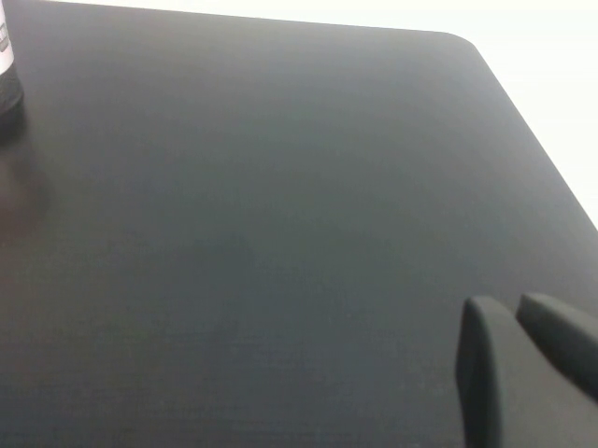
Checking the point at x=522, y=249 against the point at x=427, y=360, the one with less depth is the point at x=427, y=360.
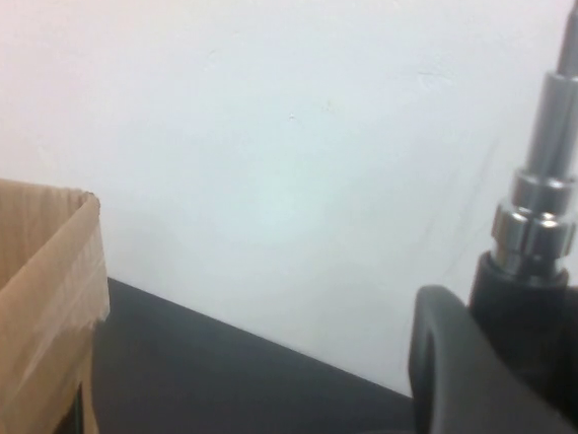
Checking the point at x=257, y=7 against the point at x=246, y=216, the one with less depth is the point at x=257, y=7.
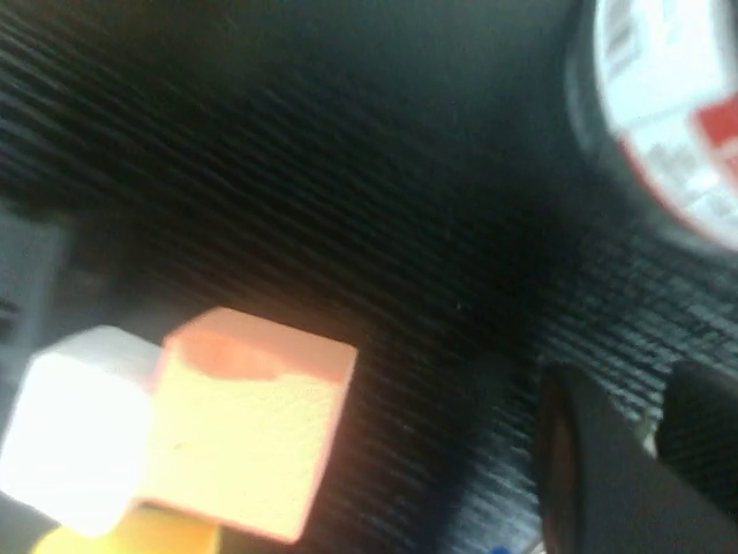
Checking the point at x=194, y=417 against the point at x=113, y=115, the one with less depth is the point at x=194, y=417.
